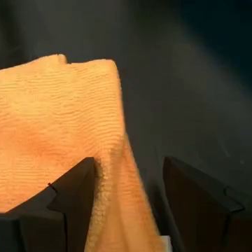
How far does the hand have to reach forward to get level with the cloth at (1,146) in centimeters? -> 2.2
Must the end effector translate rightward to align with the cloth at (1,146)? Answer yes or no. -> no
